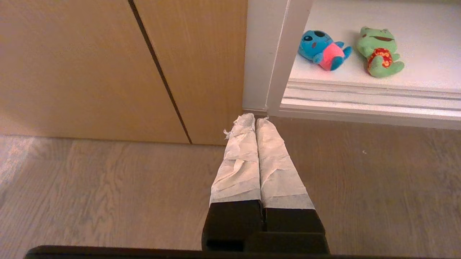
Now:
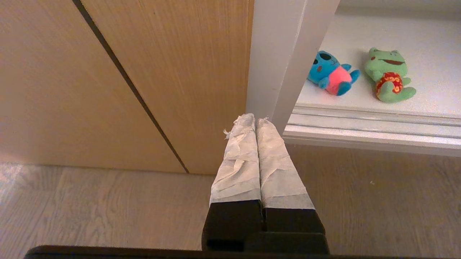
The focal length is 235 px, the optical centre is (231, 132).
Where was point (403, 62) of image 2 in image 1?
[393, 38]
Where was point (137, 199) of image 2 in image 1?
[143, 168]
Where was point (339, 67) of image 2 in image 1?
[332, 44]
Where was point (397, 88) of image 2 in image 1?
[386, 63]
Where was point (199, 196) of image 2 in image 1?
[202, 165]
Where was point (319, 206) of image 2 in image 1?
[314, 174]
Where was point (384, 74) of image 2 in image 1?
[375, 50]
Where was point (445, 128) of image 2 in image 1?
[432, 100]
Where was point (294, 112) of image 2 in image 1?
[289, 87]
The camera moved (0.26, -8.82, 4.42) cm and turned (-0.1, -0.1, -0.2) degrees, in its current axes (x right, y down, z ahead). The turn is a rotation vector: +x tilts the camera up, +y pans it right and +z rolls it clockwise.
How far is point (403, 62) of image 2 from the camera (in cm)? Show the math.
Match in image 1: (393, 38)
Lens distortion: small
Without the rotation = (393, 38) rotated by (0.1, 0.1, 0.2) degrees = (394, 38)
Parallax in y = 38 - 62 = -24 px
Pixels from centre = 38 - 132 = -94 px
Depth = (focal length * move down - pixels from centre * move ahead) / parallax = (235 * (-8.82) - (-94) * 4.42) / (-24) = (-2072.7 - (-415.48)) / (-24) = -1657.22 / (-24) = 69.1 cm
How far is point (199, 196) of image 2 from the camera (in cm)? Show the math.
Match in image 1: (202, 165)
Lens distortion: small
Without the rotation = (202, 165) rotated by (0.1, 0.1, 0.2) degrees = (202, 164)
Parallax in y = 164 - 196 = -32 px
Pixels from centre = 164 - 132 = 32 px
Depth = (focal length * move down - pixels from centre * move ahead) / parallax = (235 * (-8.82) - 32 * 4.42) / (-32) = (-2072.7 - 141.44) / (-32) = -2214.14 / (-32) = 69.2 cm
